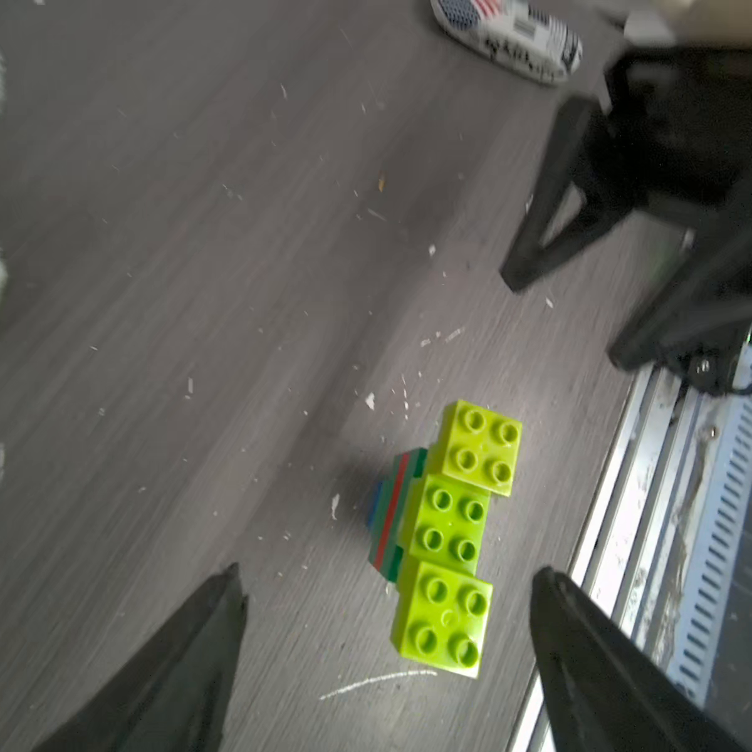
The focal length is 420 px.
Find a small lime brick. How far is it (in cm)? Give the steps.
Position in the image: (474, 452)
Endpoints: (440, 435), (516, 459)
Size in the image = sqrt((516 - 440)**2 + (459 - 435)**2) = 80 px
Physical size ~ 3.4 cm
Distance = focal length * physical size / size in the image = 420 * 3.4 / 80 = 17.9 cm
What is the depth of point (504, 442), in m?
0.17
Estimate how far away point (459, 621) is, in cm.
15.8
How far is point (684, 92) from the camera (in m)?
0.15
